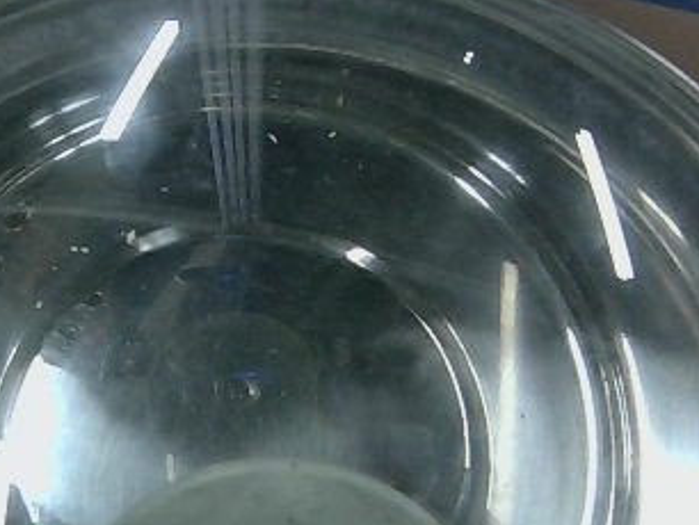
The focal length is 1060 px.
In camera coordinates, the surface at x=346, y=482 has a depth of 163 mm.
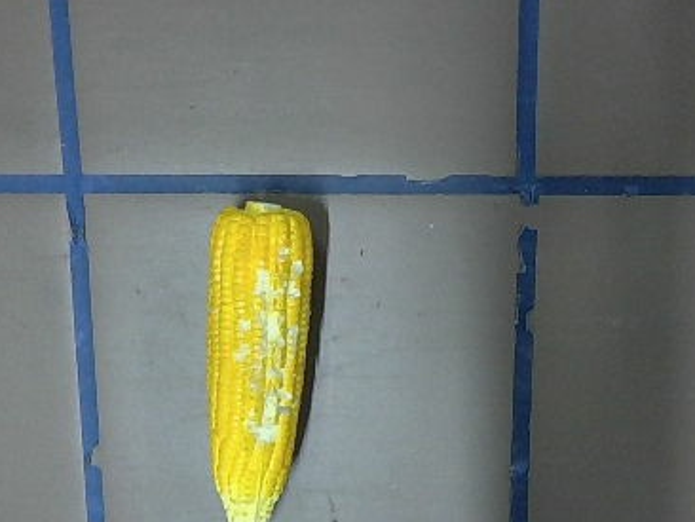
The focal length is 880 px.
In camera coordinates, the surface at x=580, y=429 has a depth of 473 mm.
